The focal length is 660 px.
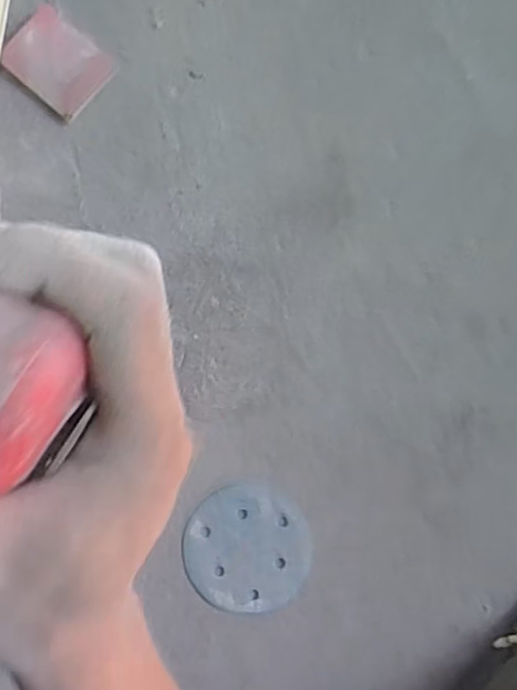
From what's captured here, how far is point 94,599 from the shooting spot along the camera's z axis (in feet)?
0.57

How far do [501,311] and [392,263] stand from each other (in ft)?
0.35

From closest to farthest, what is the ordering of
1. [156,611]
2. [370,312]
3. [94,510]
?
[94,510], [156,611], [370,312]

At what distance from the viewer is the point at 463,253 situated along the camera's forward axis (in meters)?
0.64

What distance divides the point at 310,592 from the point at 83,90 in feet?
1.73

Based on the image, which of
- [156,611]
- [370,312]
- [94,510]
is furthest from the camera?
[370,312]

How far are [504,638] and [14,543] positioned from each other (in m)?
0.53

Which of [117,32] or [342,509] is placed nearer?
[342,509]

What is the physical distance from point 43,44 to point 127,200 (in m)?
0.18

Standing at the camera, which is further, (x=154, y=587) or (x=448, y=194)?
(x=448, y=194)

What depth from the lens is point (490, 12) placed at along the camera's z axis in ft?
2.24

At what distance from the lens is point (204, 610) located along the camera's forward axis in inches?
22.73

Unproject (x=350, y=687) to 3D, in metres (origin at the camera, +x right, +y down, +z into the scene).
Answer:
(0.083, 0.309, 0.569)

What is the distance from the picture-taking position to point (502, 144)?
653 mm

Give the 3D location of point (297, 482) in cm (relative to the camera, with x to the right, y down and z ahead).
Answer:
(3.6, 12.8, 60.4)

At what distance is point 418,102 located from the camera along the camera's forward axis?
0.67m

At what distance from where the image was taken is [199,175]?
2.139 ft

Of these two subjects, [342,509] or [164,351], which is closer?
[164,351]

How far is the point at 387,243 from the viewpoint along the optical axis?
645mm

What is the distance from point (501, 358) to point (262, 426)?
225mm

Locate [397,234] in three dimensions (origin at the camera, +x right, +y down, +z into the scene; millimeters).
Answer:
(127, -99, 646)

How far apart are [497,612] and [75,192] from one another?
0.55 metres

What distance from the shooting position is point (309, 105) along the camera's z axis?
2.192ft
